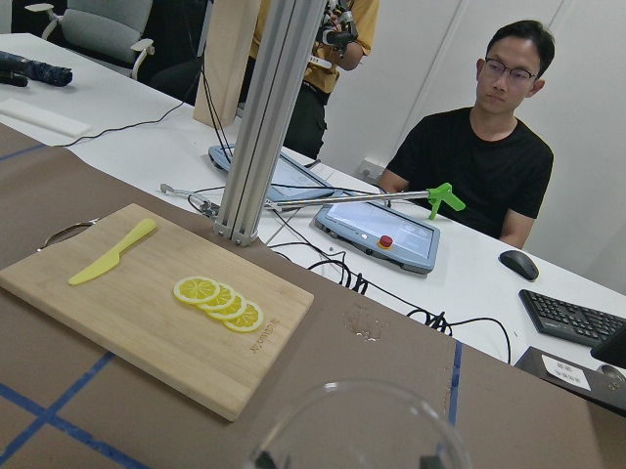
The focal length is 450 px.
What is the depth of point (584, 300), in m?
1.181
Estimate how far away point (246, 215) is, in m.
0.709
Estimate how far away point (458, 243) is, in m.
1.238
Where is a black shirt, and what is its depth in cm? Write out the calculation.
Position in the image: (499, 176)
Edge pixels: (407, 135), (543, 195)
Apparent size = sqrt((543 - 407)^2 + (195 - 135)^2) = 149 px
Physical size ≈ 46.9 cm
Depth = focal length * physical size / apparent size = 450 * 46.9 / 149 = 141.6 cm
